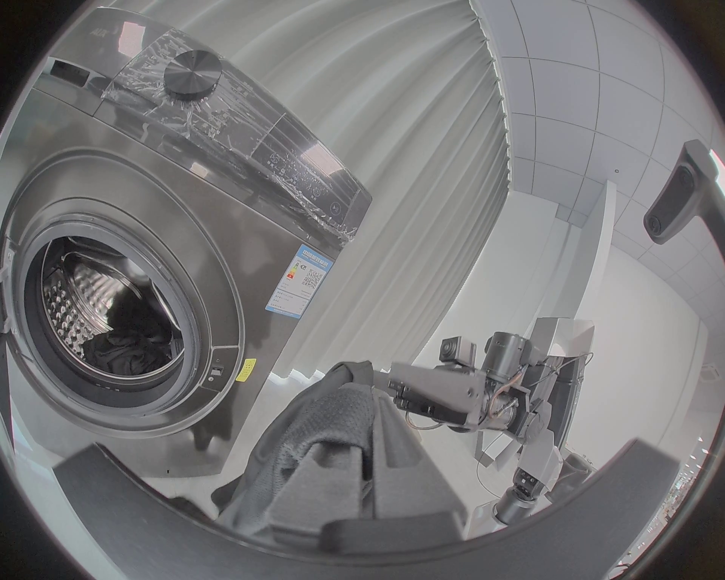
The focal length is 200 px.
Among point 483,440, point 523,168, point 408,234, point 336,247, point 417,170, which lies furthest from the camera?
point 523,168

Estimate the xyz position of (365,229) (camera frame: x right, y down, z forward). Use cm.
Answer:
(1.6, -28.1, 89.7)

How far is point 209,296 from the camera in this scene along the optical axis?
214 millimetres

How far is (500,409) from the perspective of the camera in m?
0.173

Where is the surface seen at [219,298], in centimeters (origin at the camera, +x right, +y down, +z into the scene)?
(-18.6, 1.2, 22.2)

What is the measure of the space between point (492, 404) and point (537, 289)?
2.477 meters

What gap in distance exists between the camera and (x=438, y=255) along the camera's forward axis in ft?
4.658

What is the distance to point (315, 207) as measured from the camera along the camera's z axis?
0.238 m

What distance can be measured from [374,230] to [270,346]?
745mm

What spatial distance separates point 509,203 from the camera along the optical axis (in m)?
2.125

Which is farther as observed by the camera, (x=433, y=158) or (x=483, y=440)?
(x=483, y=440)

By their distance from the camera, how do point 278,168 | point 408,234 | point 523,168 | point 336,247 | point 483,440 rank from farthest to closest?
point 523,168
point 483,440
point 408,234
point 336,247
point 278,168

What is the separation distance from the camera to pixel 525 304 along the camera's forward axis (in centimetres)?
182.4

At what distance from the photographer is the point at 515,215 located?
205.8 centimetres

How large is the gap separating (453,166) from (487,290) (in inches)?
62.65

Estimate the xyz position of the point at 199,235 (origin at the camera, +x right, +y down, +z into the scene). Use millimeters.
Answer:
(-180, -60, 175)

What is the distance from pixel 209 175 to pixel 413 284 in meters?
1.346

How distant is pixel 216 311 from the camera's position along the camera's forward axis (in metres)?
0.227

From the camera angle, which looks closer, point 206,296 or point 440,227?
point 206,296

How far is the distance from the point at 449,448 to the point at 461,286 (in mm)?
1729

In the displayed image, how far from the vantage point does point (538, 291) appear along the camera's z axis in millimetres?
1766

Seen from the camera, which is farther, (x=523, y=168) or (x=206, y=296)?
(x=523, y=168)

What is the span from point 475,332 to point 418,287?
120.3cm
